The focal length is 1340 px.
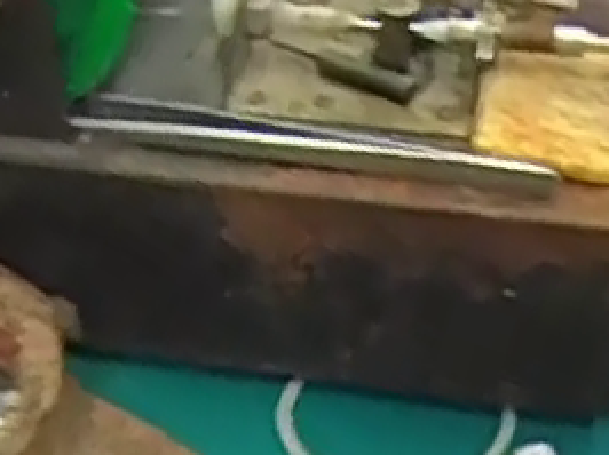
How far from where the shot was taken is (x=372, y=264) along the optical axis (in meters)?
0.329

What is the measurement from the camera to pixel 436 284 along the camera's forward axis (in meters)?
0.331

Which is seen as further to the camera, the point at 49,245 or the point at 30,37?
the point at 49,245

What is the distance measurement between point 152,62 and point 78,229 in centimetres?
5.3

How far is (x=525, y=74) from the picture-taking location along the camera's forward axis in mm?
348

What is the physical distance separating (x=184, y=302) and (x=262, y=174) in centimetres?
4.4

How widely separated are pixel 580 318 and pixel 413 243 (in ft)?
0.153

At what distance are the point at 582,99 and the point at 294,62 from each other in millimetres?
75

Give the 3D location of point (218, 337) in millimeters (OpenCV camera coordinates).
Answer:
(-23, 29, 353)

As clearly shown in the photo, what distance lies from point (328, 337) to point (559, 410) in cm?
6.3

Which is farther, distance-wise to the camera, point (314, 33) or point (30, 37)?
point (314, 33)

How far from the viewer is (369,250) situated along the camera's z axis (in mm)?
326

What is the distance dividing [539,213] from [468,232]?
0.017 m

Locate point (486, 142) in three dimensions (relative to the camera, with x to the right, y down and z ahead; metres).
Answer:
(0.044, -0.020, 0.323)

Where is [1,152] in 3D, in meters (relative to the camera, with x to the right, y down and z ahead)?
(-0.074, -0.019, 0.327)

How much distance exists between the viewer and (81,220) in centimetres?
33.5

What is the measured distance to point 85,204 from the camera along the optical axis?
0.331m

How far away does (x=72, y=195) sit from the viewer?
0.330m

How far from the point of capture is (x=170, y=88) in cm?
36.5

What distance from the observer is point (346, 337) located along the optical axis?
0.345 metres
